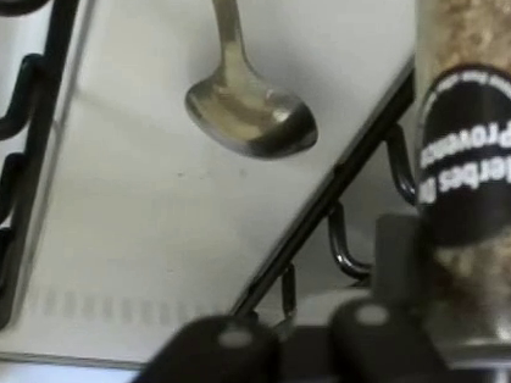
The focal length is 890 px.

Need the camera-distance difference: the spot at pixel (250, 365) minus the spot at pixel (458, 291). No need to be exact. -29 mm.
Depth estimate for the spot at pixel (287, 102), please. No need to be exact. 287 mm.
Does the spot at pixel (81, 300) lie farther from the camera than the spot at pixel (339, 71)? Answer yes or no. Yes.
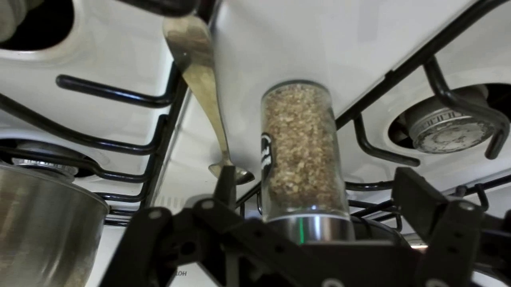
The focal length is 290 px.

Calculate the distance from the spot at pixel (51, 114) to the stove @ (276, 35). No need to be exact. 202 mm.
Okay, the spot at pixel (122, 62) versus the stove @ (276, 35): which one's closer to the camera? The stove @ (276, 35).
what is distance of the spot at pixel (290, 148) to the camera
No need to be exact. 159 mm.
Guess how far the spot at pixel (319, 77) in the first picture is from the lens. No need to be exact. 294 mm.
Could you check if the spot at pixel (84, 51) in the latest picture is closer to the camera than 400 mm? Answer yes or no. Yes.
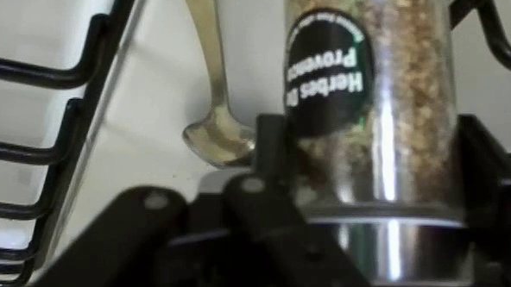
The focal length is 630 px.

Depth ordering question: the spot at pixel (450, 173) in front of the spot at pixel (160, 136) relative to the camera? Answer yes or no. Yes.
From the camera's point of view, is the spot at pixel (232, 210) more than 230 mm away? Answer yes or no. No.
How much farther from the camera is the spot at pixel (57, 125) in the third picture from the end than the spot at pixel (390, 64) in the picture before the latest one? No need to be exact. 158 mm.
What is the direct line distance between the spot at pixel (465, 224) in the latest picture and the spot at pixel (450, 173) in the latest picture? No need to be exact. 12 mm.
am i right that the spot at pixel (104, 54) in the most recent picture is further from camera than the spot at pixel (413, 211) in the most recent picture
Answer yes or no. Yes.
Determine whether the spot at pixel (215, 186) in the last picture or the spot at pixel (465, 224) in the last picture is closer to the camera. The spot at pixel (465, 224) in the last picture.
